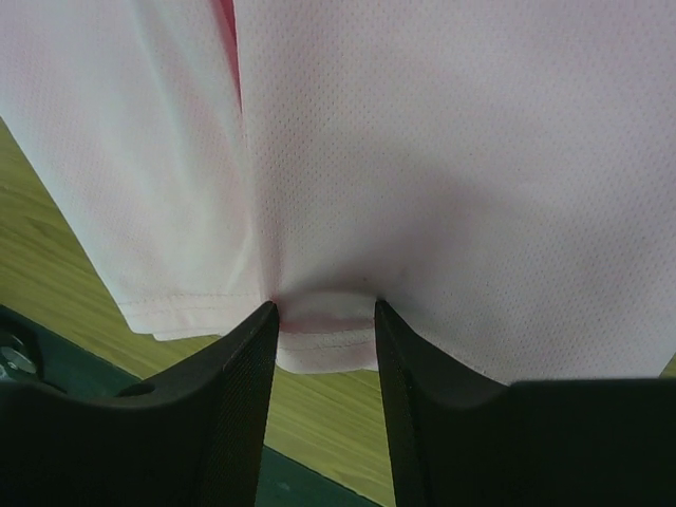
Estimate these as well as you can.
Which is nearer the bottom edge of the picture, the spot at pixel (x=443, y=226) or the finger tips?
The finger tips

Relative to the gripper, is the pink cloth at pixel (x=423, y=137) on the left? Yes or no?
No

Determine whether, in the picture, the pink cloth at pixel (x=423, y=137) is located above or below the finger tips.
Above

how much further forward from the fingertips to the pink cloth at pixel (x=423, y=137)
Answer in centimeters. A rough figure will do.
2

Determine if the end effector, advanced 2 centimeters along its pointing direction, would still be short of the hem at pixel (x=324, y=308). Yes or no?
No

